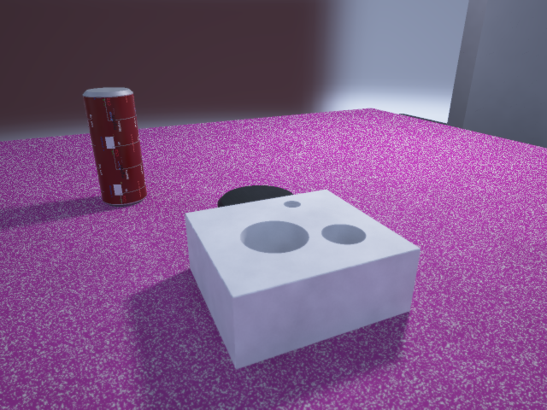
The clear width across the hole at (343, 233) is 3cm.
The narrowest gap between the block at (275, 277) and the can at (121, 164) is 17cm.
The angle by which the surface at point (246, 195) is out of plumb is 90°.
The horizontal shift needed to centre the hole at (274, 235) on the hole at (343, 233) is 5cm.
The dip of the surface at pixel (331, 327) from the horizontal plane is 90°.
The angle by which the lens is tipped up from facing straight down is 67°.
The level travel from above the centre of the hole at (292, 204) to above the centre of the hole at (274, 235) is 6cm.
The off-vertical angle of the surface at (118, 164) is 0°.
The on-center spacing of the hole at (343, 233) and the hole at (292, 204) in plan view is 7cm.
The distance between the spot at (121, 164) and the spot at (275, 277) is 29cm.
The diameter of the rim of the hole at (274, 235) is 5cm.
